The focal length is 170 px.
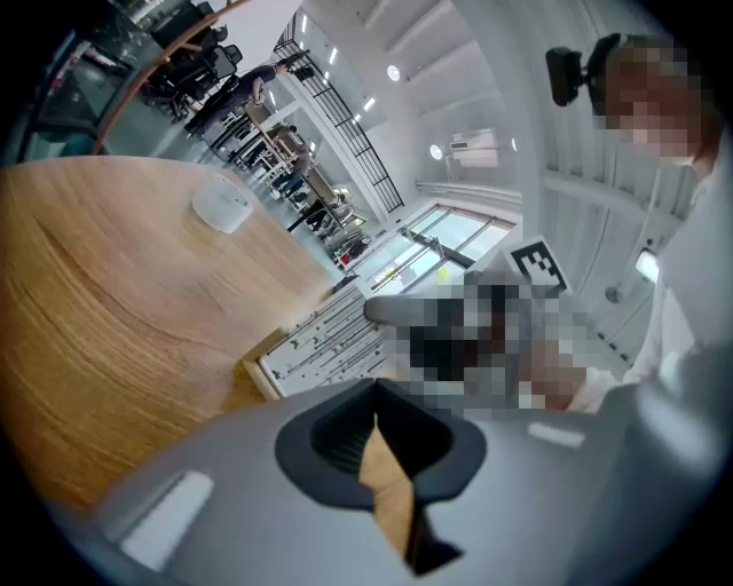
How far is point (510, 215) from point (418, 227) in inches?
104.22

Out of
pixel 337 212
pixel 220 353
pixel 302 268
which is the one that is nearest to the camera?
pixel 220 353

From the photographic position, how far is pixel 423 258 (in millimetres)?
4363

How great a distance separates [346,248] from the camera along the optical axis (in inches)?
189.07

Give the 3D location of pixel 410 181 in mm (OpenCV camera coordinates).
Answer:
(1474, -3986, 5499)

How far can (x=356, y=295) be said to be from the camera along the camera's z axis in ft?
0.569

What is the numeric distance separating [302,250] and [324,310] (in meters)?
0.640

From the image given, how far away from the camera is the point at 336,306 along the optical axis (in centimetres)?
17.1

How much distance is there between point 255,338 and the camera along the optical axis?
195 mm

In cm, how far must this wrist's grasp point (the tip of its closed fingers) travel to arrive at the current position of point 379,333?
5.7

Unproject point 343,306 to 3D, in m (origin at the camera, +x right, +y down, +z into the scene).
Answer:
(-0.026, 0.014, 0.171)

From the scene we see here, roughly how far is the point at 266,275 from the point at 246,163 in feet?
14.626

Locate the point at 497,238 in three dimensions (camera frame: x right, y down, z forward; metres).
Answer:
(3.186, -1.338, 3.630)

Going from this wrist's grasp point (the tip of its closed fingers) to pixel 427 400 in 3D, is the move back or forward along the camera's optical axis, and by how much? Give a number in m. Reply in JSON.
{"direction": "back", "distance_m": 0.037}

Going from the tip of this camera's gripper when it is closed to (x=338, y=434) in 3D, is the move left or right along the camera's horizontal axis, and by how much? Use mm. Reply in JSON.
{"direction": "left", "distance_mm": 23}

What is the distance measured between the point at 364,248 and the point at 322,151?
11.896 ft

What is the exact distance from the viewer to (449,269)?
12.666 ft

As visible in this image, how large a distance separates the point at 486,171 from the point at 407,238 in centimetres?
302.1

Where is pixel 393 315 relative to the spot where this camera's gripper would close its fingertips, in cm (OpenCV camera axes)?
(1.3, -3.3, 3.8)

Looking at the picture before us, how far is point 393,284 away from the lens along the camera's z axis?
4.147m

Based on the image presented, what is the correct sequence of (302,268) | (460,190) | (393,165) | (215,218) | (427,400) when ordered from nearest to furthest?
(427,400)
(215,218)
(302,268)
(460,190)
(393,165)

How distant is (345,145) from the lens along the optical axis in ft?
14.515

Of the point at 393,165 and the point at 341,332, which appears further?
the point at 393,165

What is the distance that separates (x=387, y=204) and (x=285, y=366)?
6.576 m

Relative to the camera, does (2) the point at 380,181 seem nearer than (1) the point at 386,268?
No

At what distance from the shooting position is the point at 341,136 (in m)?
4.266

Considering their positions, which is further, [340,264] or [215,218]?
[340,264]
